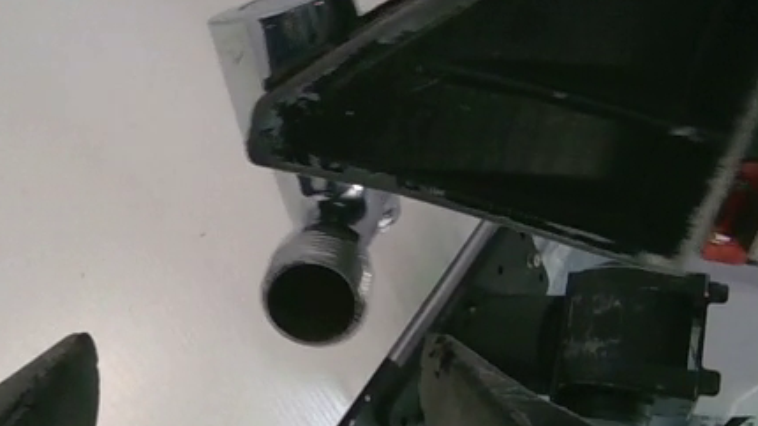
- forward gap from the gripper tips along the tool axis to the small grey elbow fitting: 1.5 inches
